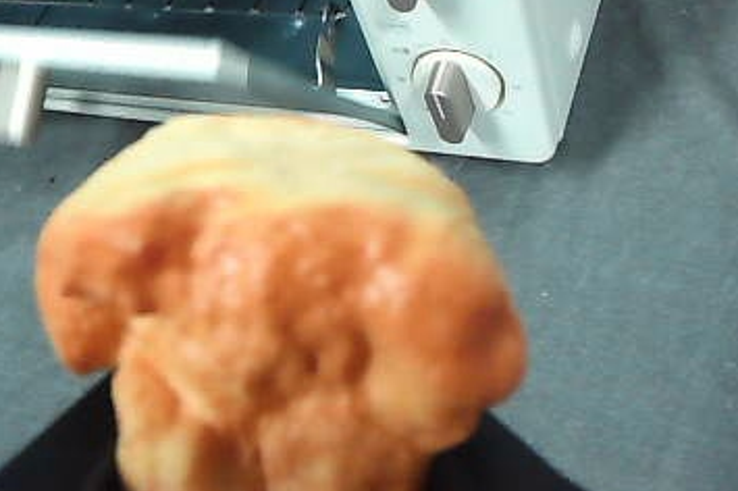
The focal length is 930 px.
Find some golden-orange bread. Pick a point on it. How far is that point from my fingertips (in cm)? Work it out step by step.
Where the fingertips would meet: pixel (277, 363), depth ≈ 12.3 cm
Golden-orange bread: pixel (287, 286), depth ≈ 7.9 cm
Forward = object depth - fingertip depth = 7.9 - 12.3 = -4.4 cm
Right of the fingertips ≈ 0.1 cm
Down from the fingertips ≈ -1.7 cm
Distance = √(forward² + right² + down²) = √((-4.4)² + 0.1² + (-1.7)²) = 4.7 cm
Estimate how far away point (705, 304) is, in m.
0.360
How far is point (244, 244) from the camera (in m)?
0.080
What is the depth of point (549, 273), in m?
0.390
